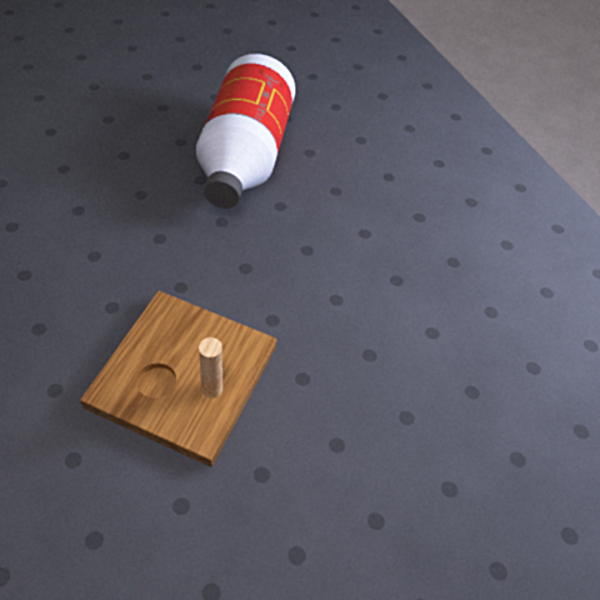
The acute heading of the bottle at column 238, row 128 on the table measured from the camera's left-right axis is 80 deg.
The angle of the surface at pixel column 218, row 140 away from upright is 47 deg.
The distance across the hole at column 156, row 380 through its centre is 1.1 inches.
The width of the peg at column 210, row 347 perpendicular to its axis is 0.6 inches.
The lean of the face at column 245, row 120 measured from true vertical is 79 deg.
